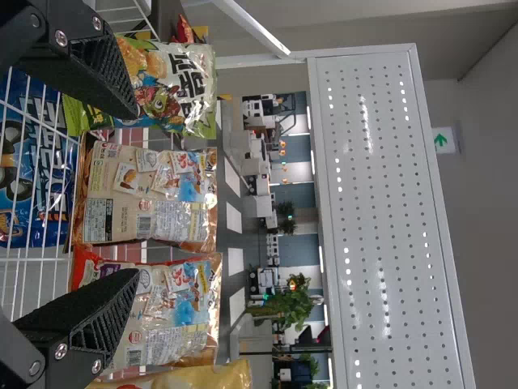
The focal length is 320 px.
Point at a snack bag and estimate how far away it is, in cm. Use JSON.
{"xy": [173, 322], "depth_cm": 42.0}
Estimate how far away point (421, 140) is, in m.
0.517
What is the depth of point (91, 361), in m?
0.111
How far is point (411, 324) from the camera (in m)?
0.463
